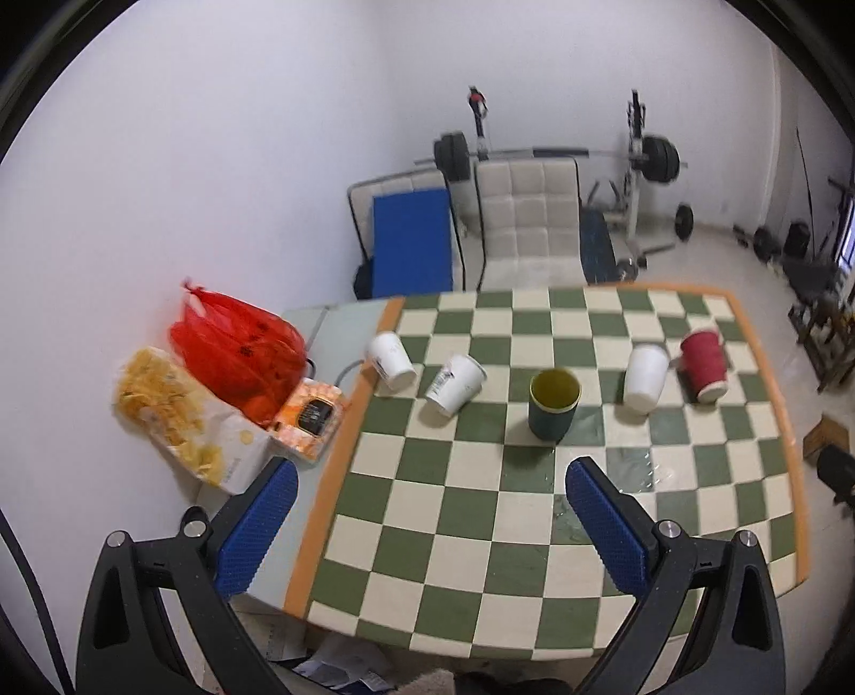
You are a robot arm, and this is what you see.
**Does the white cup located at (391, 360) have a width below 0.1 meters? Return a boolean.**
true

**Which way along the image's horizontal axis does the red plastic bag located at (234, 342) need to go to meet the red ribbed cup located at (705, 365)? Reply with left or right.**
right

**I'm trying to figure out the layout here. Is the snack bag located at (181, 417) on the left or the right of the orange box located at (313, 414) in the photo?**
left

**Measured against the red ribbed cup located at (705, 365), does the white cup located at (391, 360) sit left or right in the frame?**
left

